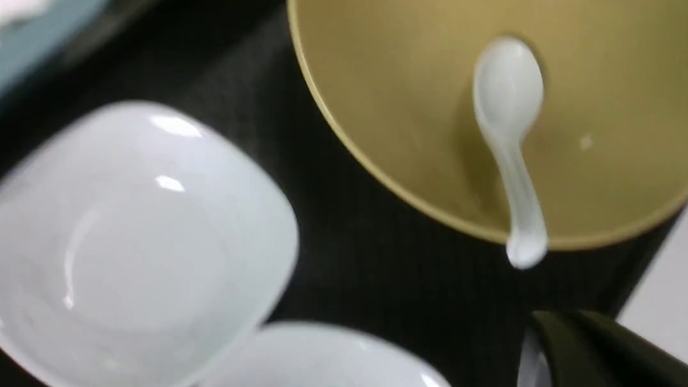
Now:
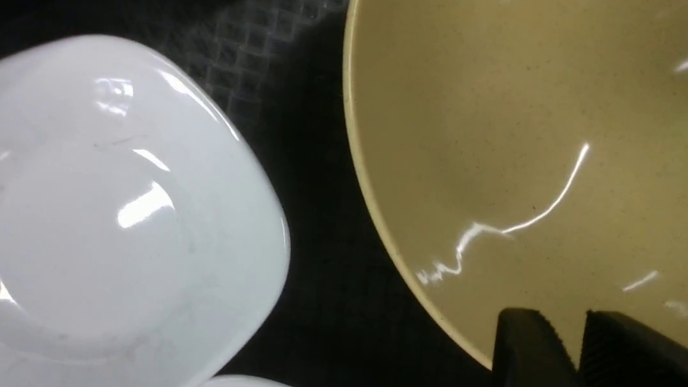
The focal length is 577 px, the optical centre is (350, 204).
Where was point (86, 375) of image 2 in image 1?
[163, 357]
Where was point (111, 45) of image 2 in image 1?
[129, 109]
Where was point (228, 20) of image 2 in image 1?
[214, 76]
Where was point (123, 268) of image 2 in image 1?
[174, 274]
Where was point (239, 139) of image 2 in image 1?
[237, 153]
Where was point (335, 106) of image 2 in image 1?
[313, 117]
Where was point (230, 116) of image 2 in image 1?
[231, 145]
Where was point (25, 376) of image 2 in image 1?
[118, 365]
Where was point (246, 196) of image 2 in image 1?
[253, 196]
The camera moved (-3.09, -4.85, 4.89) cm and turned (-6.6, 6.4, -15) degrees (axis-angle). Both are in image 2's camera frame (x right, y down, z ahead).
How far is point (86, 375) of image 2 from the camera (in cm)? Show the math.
In image 1: (163, 357)
Lens distortion: small
Without the rotation = (163, 357) rotated by (6.6, -6.4, 15) degrees = (68, 231)
Shift in y = 231 - 375 = -144 px
Pixels from centre = 231 - 204 = 27 px
Depth = (focal length * move down - pixels from centre * move ahead) / shift = (577 * (-4.85) - 27 * 4.89) / (-144) = (-2798.45 - 132.03) / (-144) = -2930.48 / (-144) = 20.4 cm
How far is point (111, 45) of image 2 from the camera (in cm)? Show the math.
In image 1: (129, 109)
Lens distortion: small
Without the rotation = (129, 109) rotated by (6.6, -6.4, 15) degrees = (88, -35)
Shift in y = -35 - 45 = -80 px
Pixels from centre = -35 - 204 = -239 px
Depth = (focal length * move down - pixels from centre * move ahead) / shift = (577 * (-4.85) - (-239) * 4.89) / (-80) = (-2798.45 - (-1168.71)) / (-80) = -1629.74 / (-80) = 20.4 cm
